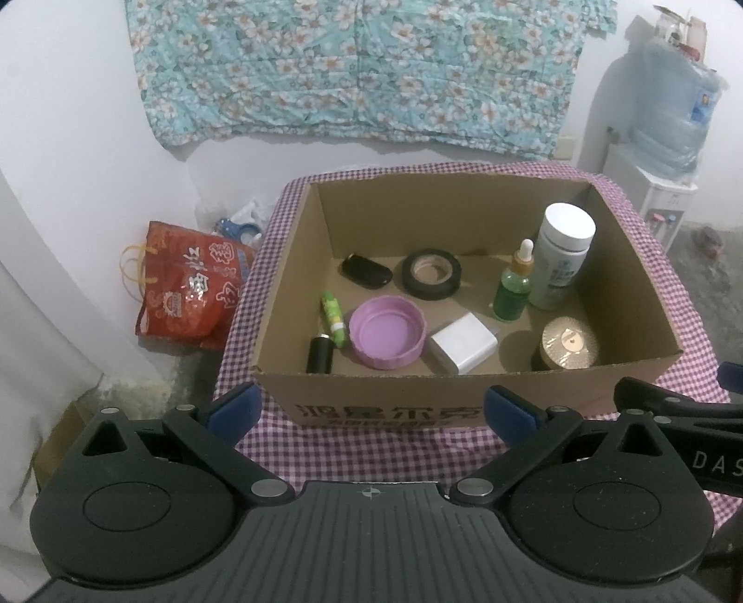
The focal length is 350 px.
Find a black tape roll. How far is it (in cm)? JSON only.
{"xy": [432, 273], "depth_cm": 37.1}
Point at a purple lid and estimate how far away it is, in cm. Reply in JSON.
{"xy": [388, 325], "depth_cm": 32.8}
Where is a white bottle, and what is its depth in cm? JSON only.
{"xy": [569, 229], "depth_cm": 25.7}
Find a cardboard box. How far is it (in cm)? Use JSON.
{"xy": [476, 216], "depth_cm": 34.7}
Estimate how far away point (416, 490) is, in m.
0.061
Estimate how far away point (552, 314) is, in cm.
32.9
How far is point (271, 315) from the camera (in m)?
0.230
